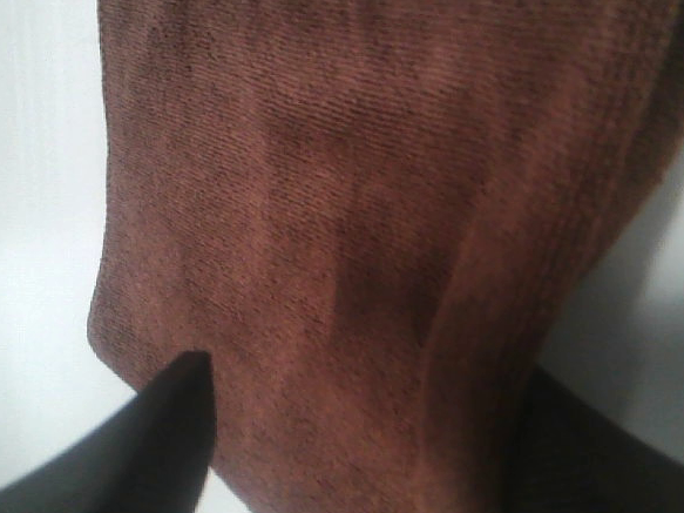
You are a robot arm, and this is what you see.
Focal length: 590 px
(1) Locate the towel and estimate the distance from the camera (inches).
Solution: column 357, row 189, 4.7 inches
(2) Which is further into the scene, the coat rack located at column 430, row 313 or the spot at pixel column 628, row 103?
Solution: I can't spot any coat rack.
